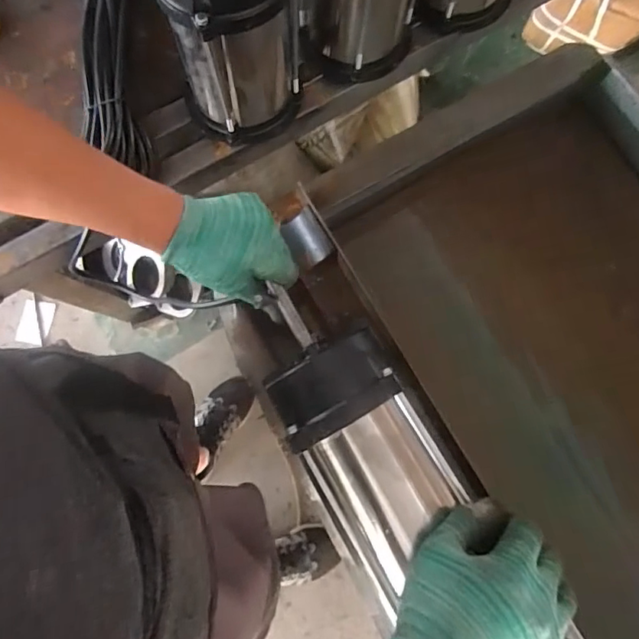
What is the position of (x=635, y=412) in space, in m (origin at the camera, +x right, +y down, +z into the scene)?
(0.449, 0.124, 0.783)

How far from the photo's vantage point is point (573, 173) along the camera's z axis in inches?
28.68

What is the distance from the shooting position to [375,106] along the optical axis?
130.3 cm

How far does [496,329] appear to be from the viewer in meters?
0.84

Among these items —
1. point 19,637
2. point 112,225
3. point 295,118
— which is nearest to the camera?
point 19,637

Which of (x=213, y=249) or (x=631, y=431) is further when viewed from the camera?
(x=631, y=431)

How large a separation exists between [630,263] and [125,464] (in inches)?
28.56

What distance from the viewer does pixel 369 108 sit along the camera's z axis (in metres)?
1.30

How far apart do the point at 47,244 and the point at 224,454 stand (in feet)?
2.88

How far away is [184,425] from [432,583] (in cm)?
57.1

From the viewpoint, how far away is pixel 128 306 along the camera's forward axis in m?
1.08

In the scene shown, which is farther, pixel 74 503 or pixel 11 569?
pixel 74 503

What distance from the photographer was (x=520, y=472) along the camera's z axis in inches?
32.20

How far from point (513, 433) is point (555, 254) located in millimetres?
279

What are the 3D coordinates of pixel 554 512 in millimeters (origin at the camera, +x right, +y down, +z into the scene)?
(326, 259, 785)

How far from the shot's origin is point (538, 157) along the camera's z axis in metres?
0.72

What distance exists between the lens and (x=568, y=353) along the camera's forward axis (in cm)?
81.6

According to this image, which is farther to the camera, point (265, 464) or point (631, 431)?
point (265, 464)

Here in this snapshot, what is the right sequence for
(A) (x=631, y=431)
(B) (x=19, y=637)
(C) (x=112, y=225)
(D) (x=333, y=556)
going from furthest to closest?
1. (D) (x=333, y=556)
2. (A) (x=631, y=431)
3. (C) (x=112, y=225)
4. (B) (x=19, y=637)

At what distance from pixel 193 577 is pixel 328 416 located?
152mm

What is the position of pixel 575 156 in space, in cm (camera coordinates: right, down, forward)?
(36.0, -23.3, 71.3)

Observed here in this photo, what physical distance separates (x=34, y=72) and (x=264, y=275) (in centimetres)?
46.9

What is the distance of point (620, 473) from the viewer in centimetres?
77.5
